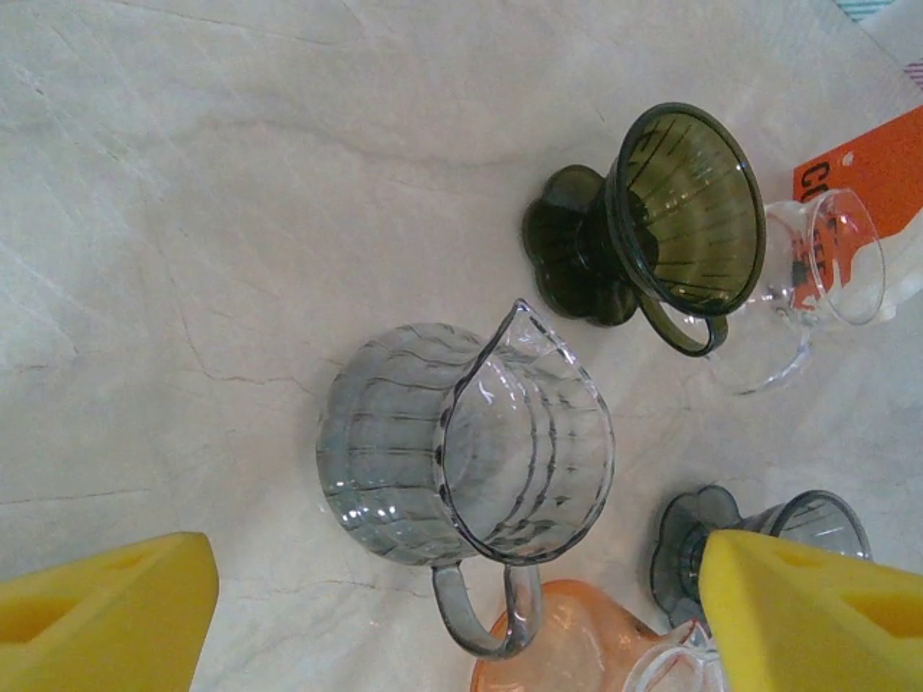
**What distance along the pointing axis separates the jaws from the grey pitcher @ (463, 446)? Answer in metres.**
Around 0.168 m.

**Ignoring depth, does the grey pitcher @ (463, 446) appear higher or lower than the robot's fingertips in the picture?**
Higher.

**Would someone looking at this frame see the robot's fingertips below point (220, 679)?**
No.

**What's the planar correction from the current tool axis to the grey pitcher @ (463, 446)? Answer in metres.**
Right by 0.005 m and down by 0.098 m.

